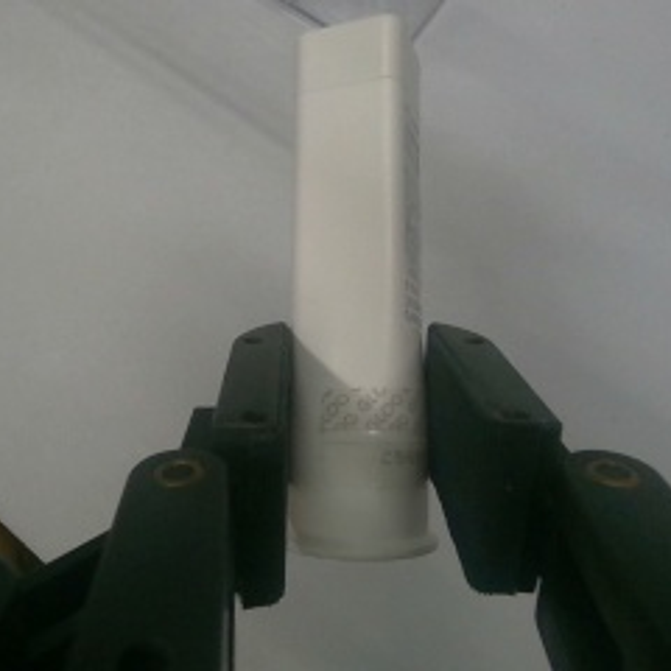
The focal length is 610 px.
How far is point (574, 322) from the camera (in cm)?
18.1
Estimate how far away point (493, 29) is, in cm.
19.8
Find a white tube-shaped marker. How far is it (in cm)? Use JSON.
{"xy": [359, 471], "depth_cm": 8.8}
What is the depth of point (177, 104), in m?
0.207
